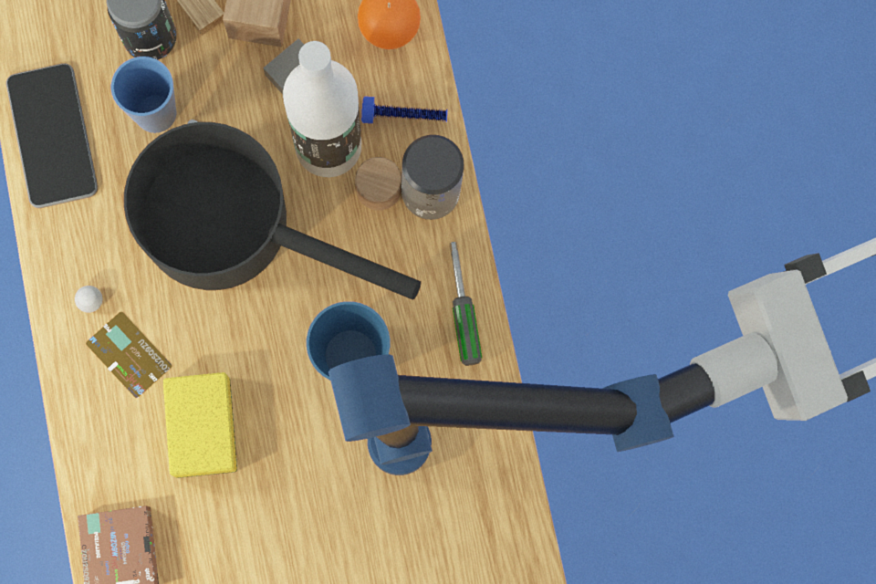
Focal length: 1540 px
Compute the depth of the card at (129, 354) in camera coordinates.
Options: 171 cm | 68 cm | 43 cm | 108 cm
171 cm
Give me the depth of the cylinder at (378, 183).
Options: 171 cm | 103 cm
171 cm
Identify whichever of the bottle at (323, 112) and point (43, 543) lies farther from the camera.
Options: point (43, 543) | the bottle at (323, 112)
point (43, 543)
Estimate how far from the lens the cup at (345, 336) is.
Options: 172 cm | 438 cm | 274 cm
172 cm
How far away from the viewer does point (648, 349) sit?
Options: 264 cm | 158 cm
264 cm
